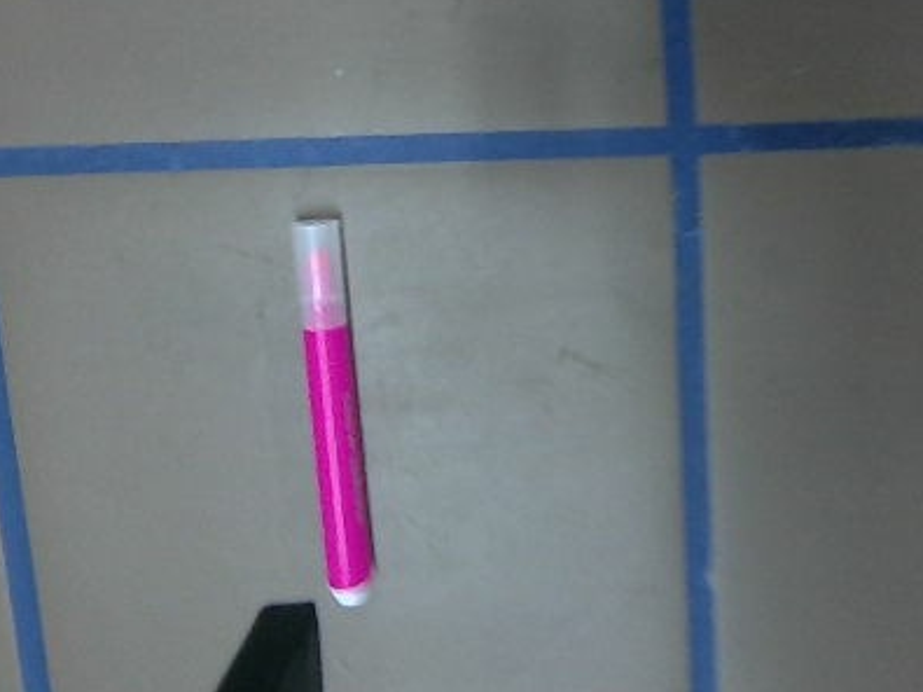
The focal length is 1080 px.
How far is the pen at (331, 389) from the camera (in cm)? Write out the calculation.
Physical span ~ 13.5 cm
Edge pixels: (315, 221), (353, 604)
Span in the image = sqrt((353 - 315)**2 + (604 - 221)**2) = 385 px
Depth = focal length * physical span / span in the image = 1080 * 13.5 / 385 = 37.9 cm
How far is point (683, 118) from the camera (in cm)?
34.6
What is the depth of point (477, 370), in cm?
35.9
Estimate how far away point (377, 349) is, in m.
0.359
